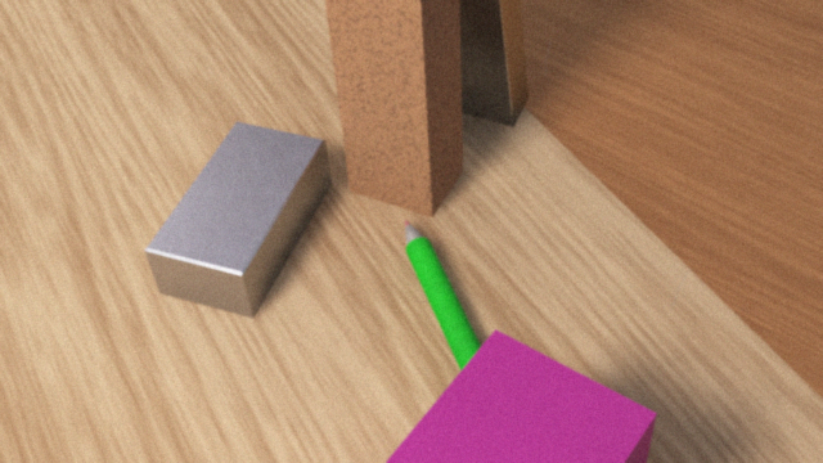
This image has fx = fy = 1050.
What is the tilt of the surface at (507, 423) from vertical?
90°

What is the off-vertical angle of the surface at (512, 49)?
1°

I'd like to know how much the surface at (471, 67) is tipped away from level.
78°

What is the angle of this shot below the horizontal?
47°

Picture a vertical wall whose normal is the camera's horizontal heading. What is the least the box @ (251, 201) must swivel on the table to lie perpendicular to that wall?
23°

